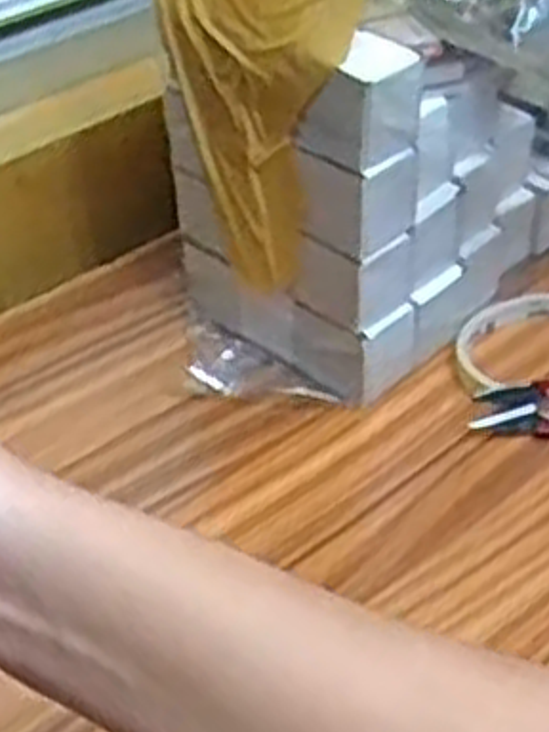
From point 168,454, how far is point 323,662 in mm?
314

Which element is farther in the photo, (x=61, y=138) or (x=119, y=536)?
(x=61, y=138)

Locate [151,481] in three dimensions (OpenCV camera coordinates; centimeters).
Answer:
(-5.7, 5.3, 61.2)

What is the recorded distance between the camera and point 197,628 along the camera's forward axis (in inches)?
12.36

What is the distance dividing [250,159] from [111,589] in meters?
0.305

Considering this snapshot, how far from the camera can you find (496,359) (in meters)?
0.672

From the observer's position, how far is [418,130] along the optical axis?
56.5 centimetres

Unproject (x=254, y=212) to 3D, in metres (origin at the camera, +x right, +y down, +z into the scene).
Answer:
(-0.009, -0.071, 0.602)

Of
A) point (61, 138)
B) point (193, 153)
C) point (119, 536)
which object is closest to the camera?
point (119, 536)

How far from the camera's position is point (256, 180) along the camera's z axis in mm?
589

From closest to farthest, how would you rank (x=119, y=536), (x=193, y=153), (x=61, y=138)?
(x=119, y=536)
(x=193, y=153)
(x=61, y=138)

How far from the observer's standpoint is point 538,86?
0.673m

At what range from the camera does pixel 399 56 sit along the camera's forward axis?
52.9 centimetres

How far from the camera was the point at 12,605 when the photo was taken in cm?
32.4

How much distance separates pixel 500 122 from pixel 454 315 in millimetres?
101

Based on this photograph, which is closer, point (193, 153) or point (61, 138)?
point (193, 153)

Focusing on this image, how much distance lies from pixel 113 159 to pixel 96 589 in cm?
43.7

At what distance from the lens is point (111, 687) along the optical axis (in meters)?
0.322

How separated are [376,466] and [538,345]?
0.418 ft

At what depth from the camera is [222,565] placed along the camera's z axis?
0.324 m

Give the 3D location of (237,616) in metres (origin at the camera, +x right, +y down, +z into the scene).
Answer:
(-0.009, 0.060, 0.316)

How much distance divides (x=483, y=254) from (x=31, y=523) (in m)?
0.392
